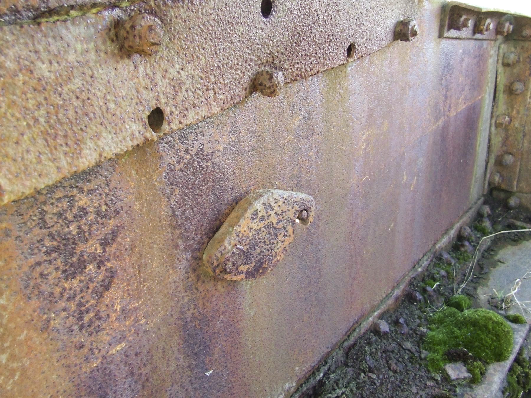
Query: Work out how far the large rusted bolt at [141, 34] is from the camera's viewpoint.
Result: Roughly 594 millimetres
Query: Need depth of the surface at [189, 86] from the camera.
Result: Roughly 671 millimetres
Query: Does the camera see the rusted metal lug at [257, 234] at a greater distance than the green moss clump at [468, 335]?
Result: No
Query: Quick one: depth of the surface at [278, 332]?
Result: Roughly 990 millimetres
Query: What's the z-distance of the surface at [313, 109] from the camera?
Result: Roughly 938 millimetres
